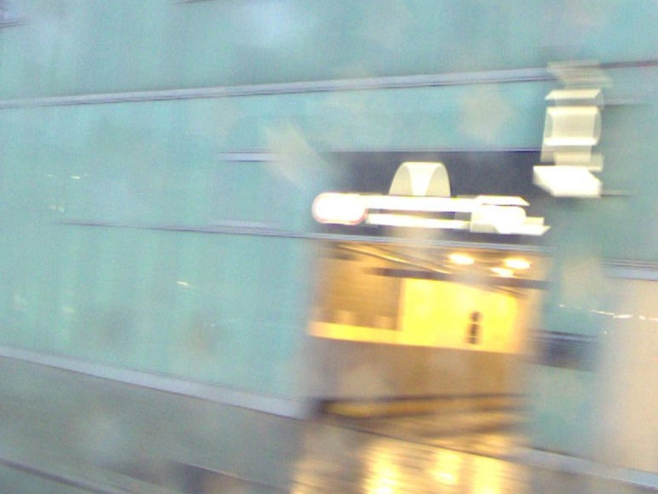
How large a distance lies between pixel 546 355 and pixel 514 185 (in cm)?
205

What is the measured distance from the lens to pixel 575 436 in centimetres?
965

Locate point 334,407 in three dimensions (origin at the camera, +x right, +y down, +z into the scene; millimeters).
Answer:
(85, 2376, 12703)

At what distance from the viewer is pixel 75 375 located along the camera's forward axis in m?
14.1

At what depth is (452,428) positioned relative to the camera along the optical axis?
1300 centimetres

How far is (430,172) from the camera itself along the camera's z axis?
1107 cm

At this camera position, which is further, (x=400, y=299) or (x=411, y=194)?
(x=400, y=299)

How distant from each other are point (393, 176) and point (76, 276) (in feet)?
20.6

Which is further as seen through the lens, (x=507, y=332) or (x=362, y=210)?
(x=507, y=332)

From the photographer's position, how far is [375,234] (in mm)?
11478

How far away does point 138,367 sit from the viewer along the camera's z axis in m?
13.5

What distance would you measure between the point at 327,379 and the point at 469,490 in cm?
475

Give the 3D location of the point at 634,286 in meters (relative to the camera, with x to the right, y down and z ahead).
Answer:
(3.48, 0.43, 9.51)

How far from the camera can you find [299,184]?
12.2 meters

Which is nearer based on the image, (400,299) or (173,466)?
(173,466)

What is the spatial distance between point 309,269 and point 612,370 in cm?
441

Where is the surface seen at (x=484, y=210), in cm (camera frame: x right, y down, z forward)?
(196, -43, 1061)

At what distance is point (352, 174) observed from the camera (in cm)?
1174

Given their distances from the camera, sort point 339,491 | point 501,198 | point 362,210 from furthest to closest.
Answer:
1. point 362,210
2. point 501,198
3. point 339,491

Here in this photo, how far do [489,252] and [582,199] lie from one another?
148 centimetres

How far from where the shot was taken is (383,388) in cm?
1412

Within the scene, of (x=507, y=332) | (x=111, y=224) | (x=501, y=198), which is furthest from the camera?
(x=507, y=332)

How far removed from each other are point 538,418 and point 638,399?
1.19 meters
